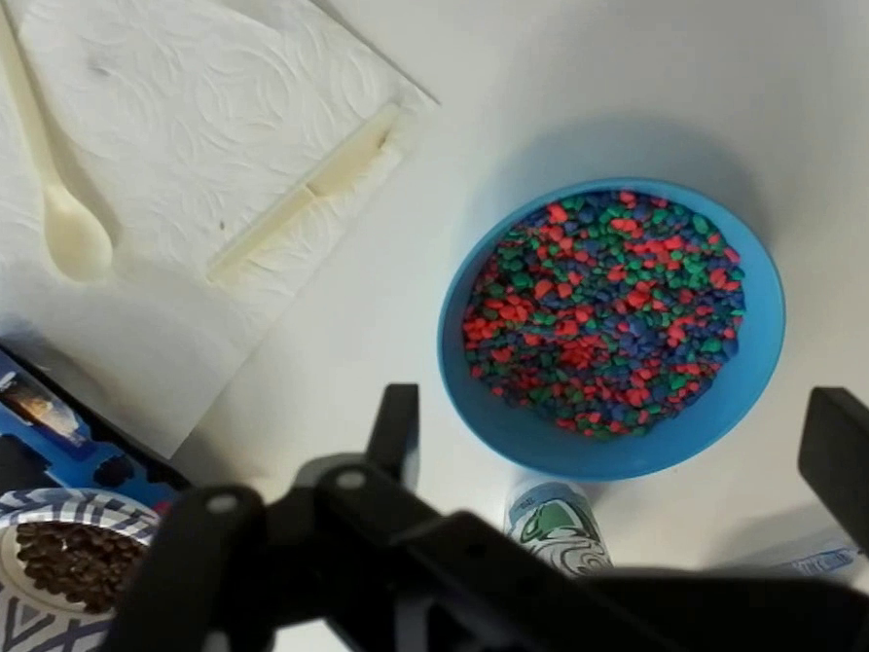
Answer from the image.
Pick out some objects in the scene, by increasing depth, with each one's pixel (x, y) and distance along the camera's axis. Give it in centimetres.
- cream plastic knife: [340, 170]; 37.9 cm
- colorful pebble: [602, 315]; 38.7 cm
- blue bowl: [525, 439]; 40.8 cm
- green and white can: [555, 521]; 44.1 cm

